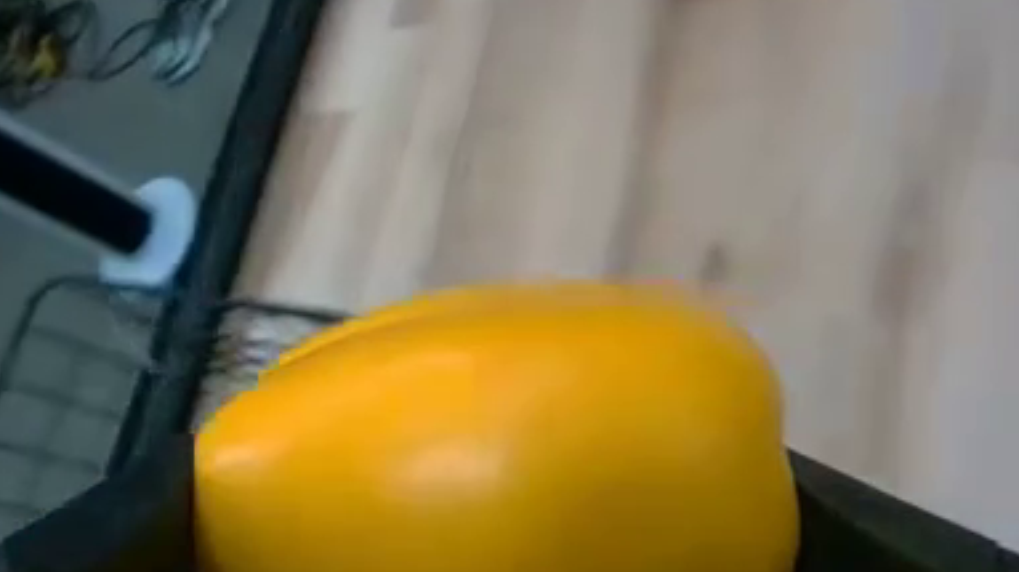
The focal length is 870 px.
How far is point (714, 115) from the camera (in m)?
0.382
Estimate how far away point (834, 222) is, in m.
0.339
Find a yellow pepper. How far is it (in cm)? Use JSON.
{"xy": [501, 525], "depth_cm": 8.2}
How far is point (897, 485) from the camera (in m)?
0.298
